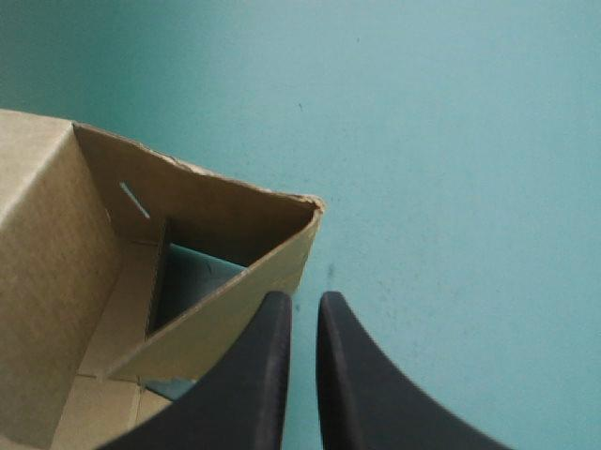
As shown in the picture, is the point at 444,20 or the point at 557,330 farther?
the point at 444,20

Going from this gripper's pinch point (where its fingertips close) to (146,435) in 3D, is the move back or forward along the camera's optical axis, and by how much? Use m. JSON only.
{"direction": "back", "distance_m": 0.062}

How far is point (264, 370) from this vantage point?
81 millimetres

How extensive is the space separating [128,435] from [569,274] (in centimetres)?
40.3

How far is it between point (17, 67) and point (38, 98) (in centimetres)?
3.7

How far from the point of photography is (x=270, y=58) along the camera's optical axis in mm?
422

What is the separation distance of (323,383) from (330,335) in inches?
0.61

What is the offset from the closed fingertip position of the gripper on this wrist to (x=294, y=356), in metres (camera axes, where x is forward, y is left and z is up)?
(0.221, 0.005, -0.081)

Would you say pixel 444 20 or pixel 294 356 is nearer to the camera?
pixel 294 356

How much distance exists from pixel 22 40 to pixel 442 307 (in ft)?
1.38

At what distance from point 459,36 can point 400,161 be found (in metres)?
0.15

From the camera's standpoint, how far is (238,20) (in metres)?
0.43

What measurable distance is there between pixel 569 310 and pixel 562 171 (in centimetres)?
12.1

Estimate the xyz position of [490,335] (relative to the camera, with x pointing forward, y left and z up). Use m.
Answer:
(0.361, -0.148, -0.102)

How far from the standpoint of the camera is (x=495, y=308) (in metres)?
0.37

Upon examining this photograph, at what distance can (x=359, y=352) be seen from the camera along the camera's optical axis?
0.291ft

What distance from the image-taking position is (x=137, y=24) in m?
0.42

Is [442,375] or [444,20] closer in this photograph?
[442,375]

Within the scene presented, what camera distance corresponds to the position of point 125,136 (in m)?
0.39

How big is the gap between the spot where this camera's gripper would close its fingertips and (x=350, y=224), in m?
0.26

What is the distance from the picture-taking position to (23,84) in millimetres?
394

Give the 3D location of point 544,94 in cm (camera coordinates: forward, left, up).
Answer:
(43.3, -22.6, 10.1)

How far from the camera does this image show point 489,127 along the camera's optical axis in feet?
1.37

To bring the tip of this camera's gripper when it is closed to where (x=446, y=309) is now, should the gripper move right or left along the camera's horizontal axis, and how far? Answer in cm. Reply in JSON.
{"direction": "right", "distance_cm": 11.3}

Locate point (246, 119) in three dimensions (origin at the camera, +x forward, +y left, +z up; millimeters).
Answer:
(400, 46, 72)
